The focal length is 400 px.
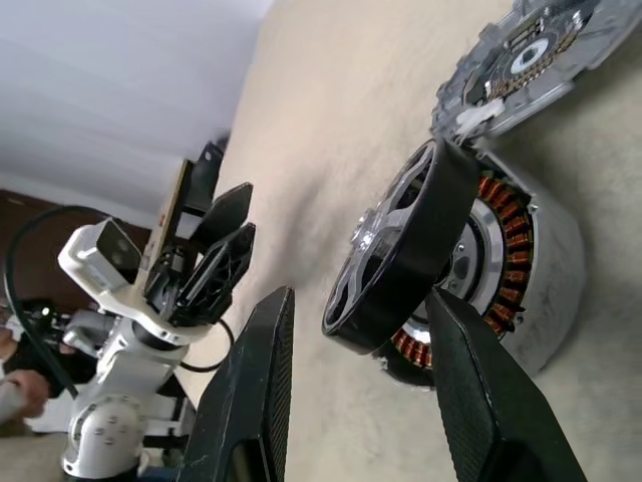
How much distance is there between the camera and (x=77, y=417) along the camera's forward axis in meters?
0.29

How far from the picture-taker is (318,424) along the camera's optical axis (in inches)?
9.02

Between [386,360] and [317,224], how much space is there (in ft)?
0.62

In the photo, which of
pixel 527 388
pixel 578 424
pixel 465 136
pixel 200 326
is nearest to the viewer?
pixel 527 388

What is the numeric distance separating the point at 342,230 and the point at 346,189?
0.03m

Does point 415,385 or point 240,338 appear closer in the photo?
point 240,338

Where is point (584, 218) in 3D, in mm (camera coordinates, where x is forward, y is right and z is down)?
(127, 87, -7)

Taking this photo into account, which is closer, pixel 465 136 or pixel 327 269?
pixel 465 136

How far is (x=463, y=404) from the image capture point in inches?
2.87

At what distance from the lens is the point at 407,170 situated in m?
0.13

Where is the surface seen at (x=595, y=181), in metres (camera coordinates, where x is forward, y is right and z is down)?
(0.127, 0.091, -0.019)

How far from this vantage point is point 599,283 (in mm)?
117

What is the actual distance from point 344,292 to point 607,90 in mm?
110

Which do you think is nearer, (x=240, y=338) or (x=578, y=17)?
(x=240, y=338)

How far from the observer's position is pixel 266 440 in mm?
60

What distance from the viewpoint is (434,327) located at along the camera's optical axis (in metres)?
0.09

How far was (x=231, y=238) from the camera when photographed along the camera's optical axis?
10.14 inches

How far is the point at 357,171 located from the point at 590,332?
19.6 centimetres

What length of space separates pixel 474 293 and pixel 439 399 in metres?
0.05

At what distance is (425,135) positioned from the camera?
0.23 metres

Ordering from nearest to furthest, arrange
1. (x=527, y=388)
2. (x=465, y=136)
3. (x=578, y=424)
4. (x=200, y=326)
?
1. (x=527, y=388)
2. (x=578, y=424)
3. (x=465, y=136)
4. (x=200, y=326)

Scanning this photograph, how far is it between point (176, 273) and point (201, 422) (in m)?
0.23

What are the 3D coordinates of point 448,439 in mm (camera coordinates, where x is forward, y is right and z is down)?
(79, 27, 40)
